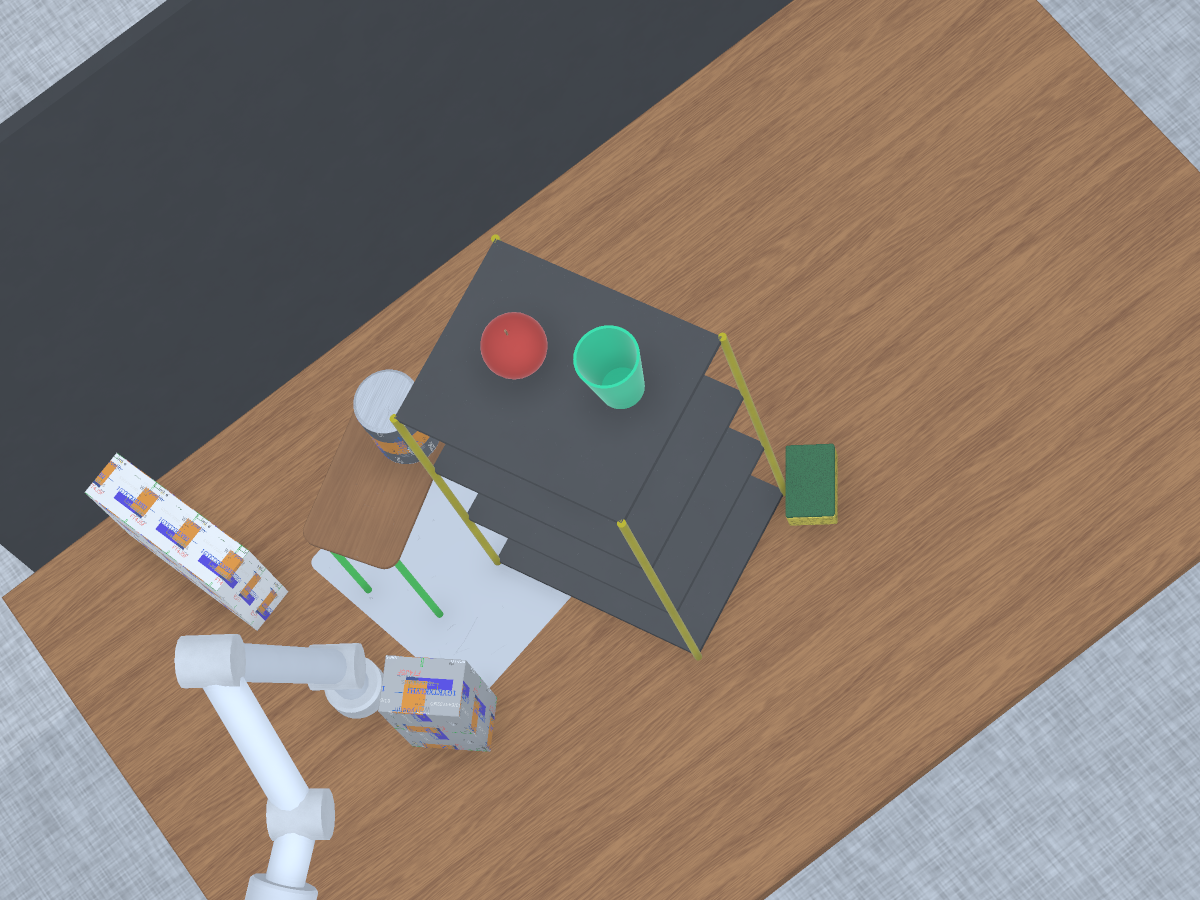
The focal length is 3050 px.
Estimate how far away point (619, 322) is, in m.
3.132
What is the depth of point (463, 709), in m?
3.394
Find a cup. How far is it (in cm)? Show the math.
Position in the image: (611, 365)
Edge pixels: (585, 335), (643, 393)
Apparent span = sqrt((643 - 585)^2 + (393 - 335)^2) = 82 px
Actual span: about 8.5 cm
Distance from the camera = focal length * actual span / apparent span = 3050 * 8.5 / 82 = 316.2 cm
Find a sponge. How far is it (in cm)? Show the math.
Position in the image: (811, 484)
Edge pixels: (811, 444), (811, 524)
Apparent span = 524 - 444 = 80 px
Actual span: about 9.4 cm
Distance from the camera = focal length * actual span / apparent span = 3050 * 9.4 / 80 = 358.4 cm
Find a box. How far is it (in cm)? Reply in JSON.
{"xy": [437, 703], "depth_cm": 338.3}
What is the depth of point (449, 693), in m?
3.384
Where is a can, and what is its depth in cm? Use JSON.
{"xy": [378, 412], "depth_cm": 330.9}
